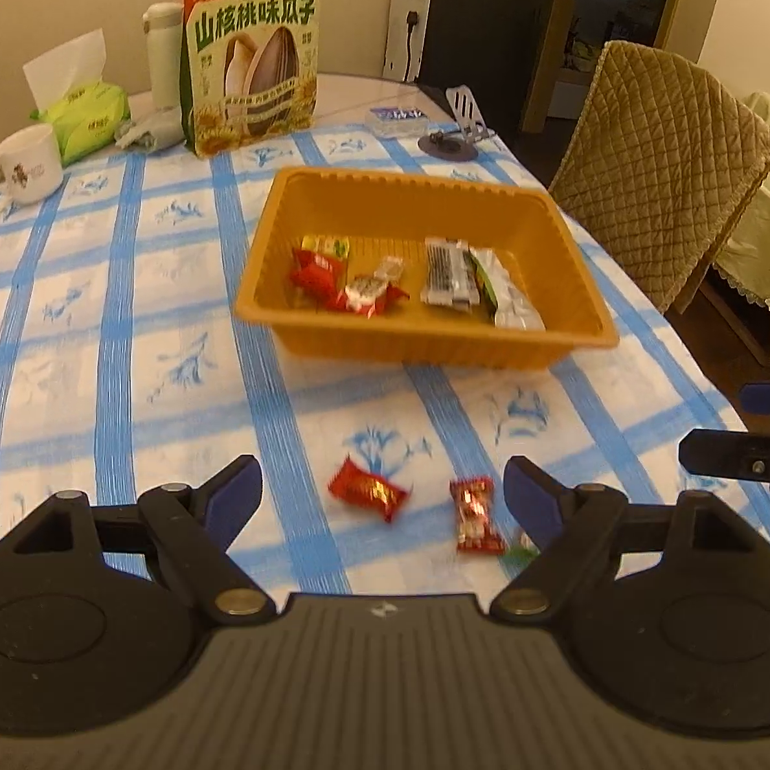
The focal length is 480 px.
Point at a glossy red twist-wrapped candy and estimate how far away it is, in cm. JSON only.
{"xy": [368, 488], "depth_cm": 28.3}
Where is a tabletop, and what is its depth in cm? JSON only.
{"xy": [72, 338], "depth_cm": 35.6}
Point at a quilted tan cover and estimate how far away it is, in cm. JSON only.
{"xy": [668, 176], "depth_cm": 76.5}
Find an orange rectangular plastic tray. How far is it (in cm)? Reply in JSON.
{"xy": [584, 289], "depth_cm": 36.8}
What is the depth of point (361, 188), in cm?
44.9
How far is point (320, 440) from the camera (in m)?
0.323
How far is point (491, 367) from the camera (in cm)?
37.9
